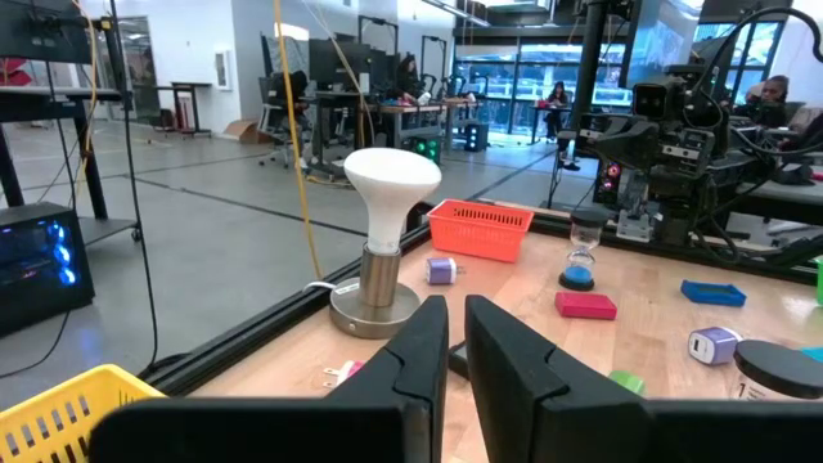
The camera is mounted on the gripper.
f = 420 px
> Quick check: fingertips to the black round cap seen at (x=776, y=365), along the approach axis, how far (inches)?
4.1 inches
> Estimate the left/right move needed to align the gripper with the black round cap seen at (x=776, y=365). I need it in inches.
Right by 7.9 inches
> To get the black round cap seen at (x=776, y=365) straight ahead of the gripper, up or down in its camera view?
Down
